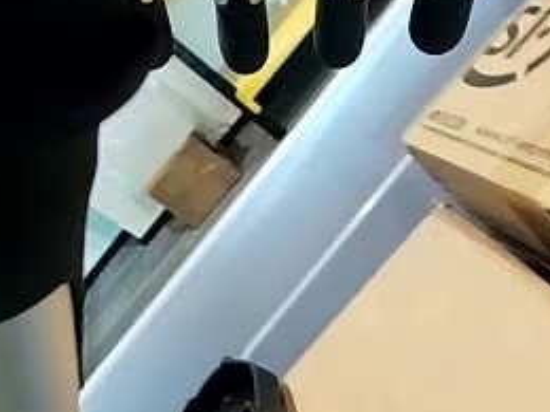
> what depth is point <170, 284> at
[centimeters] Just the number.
47.3
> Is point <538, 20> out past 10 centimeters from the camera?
yes
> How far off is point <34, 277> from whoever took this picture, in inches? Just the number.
3.3
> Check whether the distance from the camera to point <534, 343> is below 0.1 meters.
no
